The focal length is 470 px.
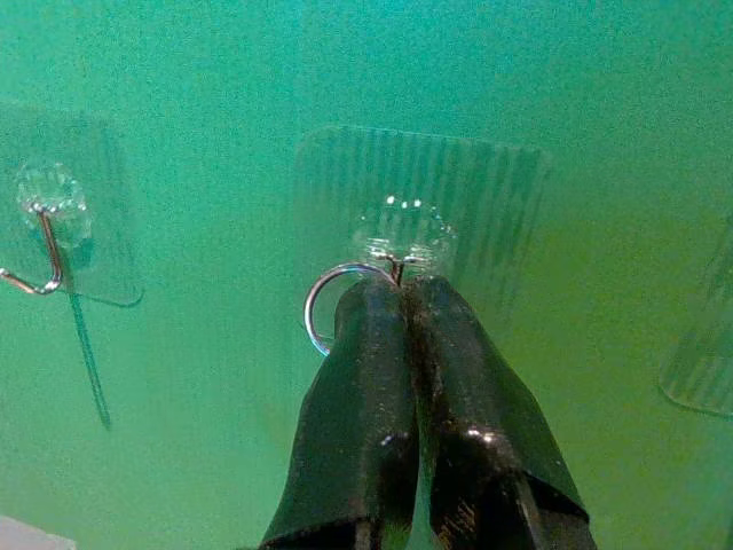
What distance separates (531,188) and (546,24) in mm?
33

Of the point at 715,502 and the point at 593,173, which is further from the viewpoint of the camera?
the point at 715,502

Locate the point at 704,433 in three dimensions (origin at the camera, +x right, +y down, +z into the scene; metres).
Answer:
(0.089, 0.043, 0.122)

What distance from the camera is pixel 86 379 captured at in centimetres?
17.3

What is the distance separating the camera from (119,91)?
4.71 inches

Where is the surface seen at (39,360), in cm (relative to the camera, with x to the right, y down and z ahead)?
(-12.3, 3.4, 17.4)

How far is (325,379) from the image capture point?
69 millimetres

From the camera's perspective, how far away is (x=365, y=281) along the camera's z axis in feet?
0.313

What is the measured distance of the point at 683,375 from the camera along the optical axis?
0.116 meters

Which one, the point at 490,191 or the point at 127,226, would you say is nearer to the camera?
the point at 490,191

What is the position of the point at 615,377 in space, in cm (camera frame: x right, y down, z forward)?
(6.4, 2.8, 12.0)

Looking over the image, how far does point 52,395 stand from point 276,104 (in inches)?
6.04

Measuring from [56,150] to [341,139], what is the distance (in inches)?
3.36

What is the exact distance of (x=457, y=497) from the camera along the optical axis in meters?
0.063

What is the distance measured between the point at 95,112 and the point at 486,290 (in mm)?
113

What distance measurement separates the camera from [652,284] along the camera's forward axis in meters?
0.108

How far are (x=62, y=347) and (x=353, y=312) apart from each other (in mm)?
140

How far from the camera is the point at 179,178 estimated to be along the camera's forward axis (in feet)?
0.415

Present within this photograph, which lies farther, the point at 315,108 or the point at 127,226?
the point at 127,226

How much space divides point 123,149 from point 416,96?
0.082 m

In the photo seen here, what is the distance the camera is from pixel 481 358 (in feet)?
0.226
